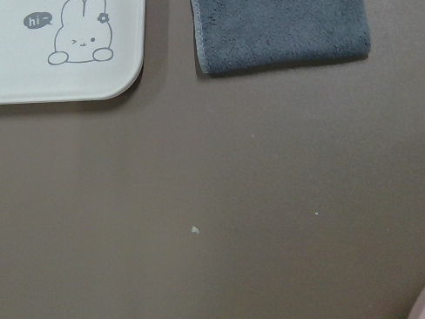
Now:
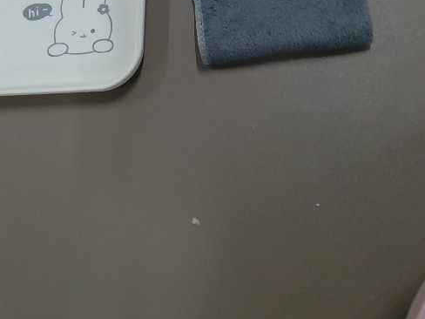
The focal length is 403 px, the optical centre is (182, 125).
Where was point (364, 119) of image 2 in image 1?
[362, 128]
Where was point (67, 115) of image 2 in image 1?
[67, 123]
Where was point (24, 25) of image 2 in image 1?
[25, 34]
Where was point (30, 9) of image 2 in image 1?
[30, 17]
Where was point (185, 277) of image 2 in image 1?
[185, 286]
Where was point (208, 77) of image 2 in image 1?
[207, 85]
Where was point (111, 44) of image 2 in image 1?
[111, 52]
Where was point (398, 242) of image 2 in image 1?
[396, 251]
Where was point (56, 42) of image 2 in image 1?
[56, 50]
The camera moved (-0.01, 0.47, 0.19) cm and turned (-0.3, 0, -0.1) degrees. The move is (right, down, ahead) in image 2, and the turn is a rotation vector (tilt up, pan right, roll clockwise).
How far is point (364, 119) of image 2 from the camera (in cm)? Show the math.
In image 1: (362, 128)
Lens distortion: small
Corrected for the turn = (362, 128) rotated by (0.3, 0, 0.1) degrees = (362, 126)
Shift in y = 126 - 119 = 7 px, too small to triangulate
Depth by eye ≈ 27.7 cm
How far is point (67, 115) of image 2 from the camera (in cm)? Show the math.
In image 1: (67, 123)
Lens distortion: small
Corrected for the turn = (67, 123) rotated by (0.3, 0, 0.1) degrees = (67, 121)
Shift in y = 121 - 115 = 6 px, too small to triangulate
Depth by eye ≈ 33.1 cm
